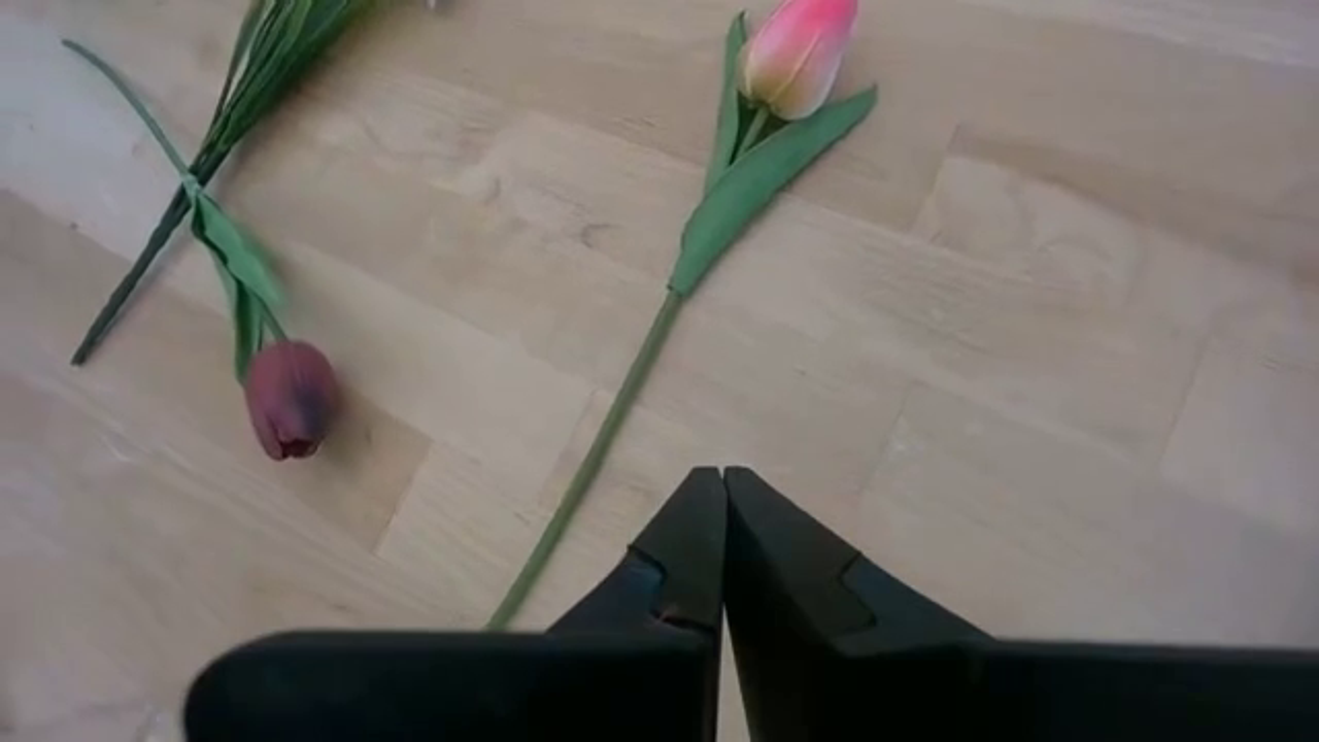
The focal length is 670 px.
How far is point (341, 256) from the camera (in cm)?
29.3
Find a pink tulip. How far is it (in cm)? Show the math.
Location: (802, 52)
Edge pixels: (751, 35), (837, 66)
Apparent size = sqrt((837 - 751)^2 + (66 - 35)^2) = 91 px
Real size ≈ 3.1 cm
Depth = focal length * real size / apparent size = 670 * 3.1 / 91 = 22.8 cm
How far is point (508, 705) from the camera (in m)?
0.035
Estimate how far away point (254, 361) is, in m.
0.254
